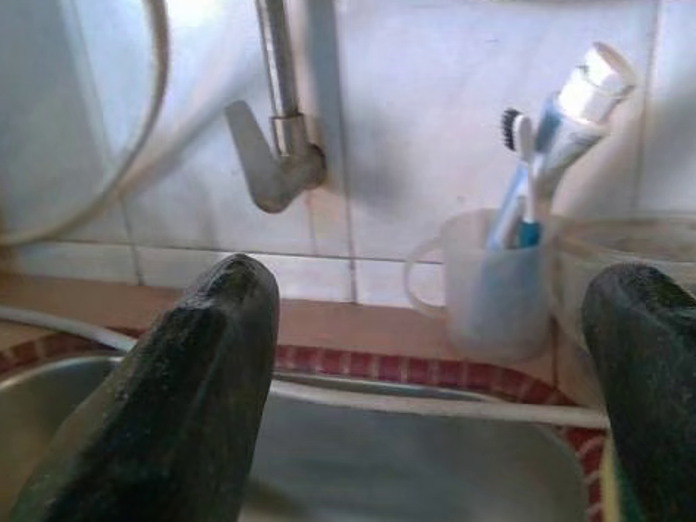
1. how wide the cup @ (x=496, y=313) is? (Unit: cm) Number only.
9.3
2. At what distance from the camera does the cup @ (x=496, y=313) appear? (Unit: cm) Number only.
35.5
